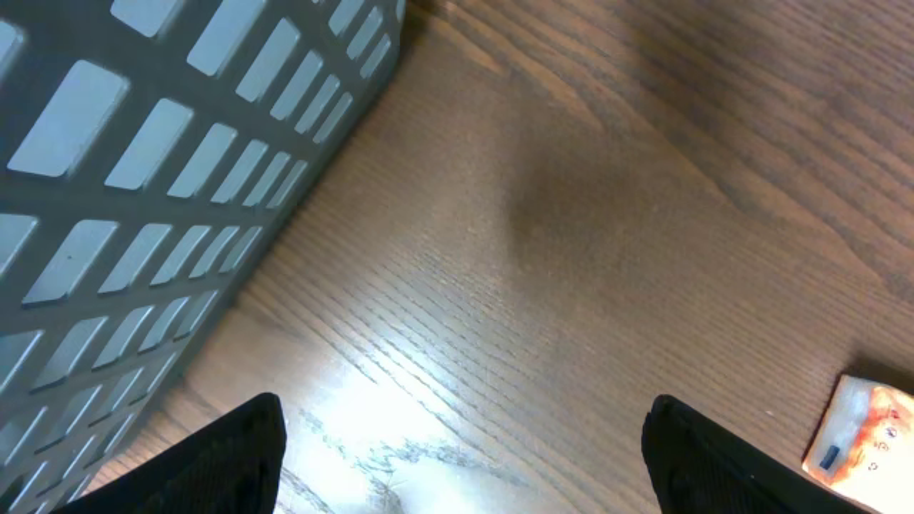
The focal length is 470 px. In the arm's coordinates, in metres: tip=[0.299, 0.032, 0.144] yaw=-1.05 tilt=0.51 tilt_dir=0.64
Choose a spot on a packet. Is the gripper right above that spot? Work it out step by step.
Packet: at (859, 459)
Spot straight below the gripper: (477, 333)
Error right in the image: about 0.181 m
Error up in the image: about -0.054 m
Image right, in the arm's axes = (cos(yaw), sin(yaw)) = (cos(-1.05), sin(-1.05)) = (0.498, -0.867)
Image up, in the arm's axes = (-sin(yaw), cos(yaw)) = (0.867, 0.498)
Move = error right * image right + error up * image up = 0.181 * (0.498, -0.867) + (-0.054) * (0.867, 0.498) = (0.043, -0.184) m
Goal = tip + move = (0.299, 0.032) + (0.043, -0.184) = (0.342, -0.152) m
Distance to move = sqrt(0.043^2 + (-0.184)^2) = 0.189 m
Lined up (within 0.02 m)? 0.189 >= 0.02, so no
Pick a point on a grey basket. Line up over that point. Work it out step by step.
Grey basket: at (186, 102)
Spot straight below the gripper: (477, 333)
Error right in the image: about -0.071 m
Error up in the image: about 0.075 m
Image right, in the arm's axes = (cos(yaw), sin(yaw)) = (cos(-1.05), sin(-1.05)) = (0.498, -0.867)
Image up, in the arm's axes = (-sin(yaw), cos(yaw)) = (0.867, 0.498)
Move = error right * image right + error up * image up = -0.071 * (0.498, -0.867) + 0.075 * (0.867, 0.498) = (0.030, 0.099) m
Goal = tip + move = (0.299, 0.032) + (0.030, 0.099) = (0.329, 0.131) m
Distance to move = sqrt(0.030^2 + 0.099^2) = 0.103 m
Lined up to begin with (within 0.02 m)? 0.103 >= 0.02, so no
